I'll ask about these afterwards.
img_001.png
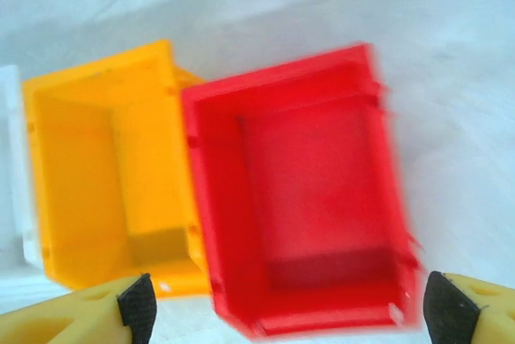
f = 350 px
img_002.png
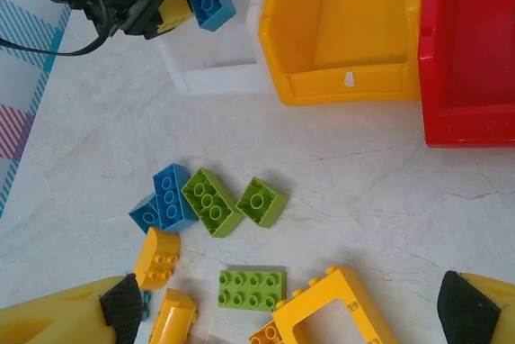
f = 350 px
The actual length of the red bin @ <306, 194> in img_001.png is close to 17.2 centimetres.
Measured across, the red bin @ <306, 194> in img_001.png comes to 11.8 centimetres.
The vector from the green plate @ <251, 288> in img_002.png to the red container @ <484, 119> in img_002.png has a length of 21.7 centimetres.
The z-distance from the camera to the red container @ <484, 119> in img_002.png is 21.1 centimetres.
